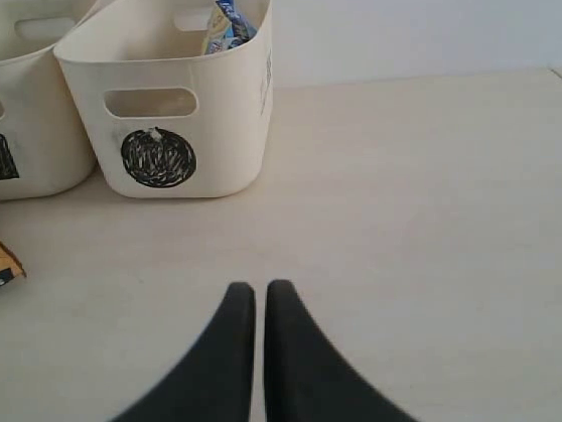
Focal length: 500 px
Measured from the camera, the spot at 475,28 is 0.631 metres away.
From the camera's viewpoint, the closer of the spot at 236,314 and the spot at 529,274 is the spot at 236,314.
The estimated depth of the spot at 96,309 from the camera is 0.374 metres.
